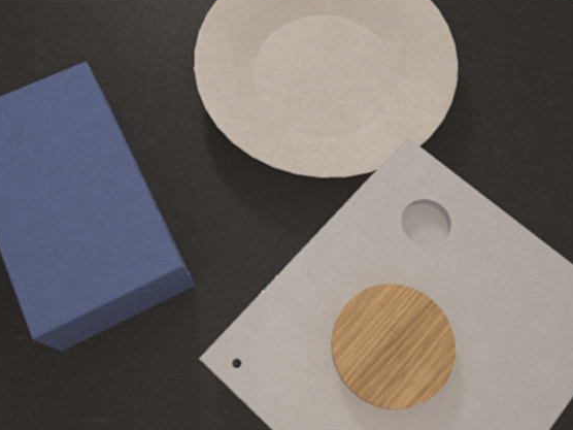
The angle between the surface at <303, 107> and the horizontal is 0°.
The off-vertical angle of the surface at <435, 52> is 59°.
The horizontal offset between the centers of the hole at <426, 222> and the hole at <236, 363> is 11 cm.
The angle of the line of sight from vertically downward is 20°.
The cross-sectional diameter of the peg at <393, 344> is 5 cm.
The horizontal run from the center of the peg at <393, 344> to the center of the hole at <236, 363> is 7 cm.
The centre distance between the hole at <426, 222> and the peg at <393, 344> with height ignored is 6 cm.
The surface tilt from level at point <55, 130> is 0°.
